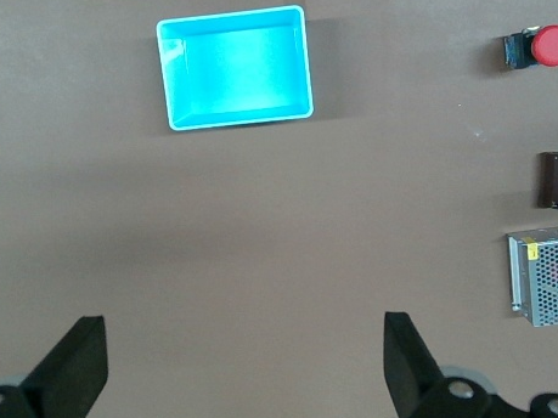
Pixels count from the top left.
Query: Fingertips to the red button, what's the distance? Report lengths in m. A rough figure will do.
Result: Looks like 0.42m.
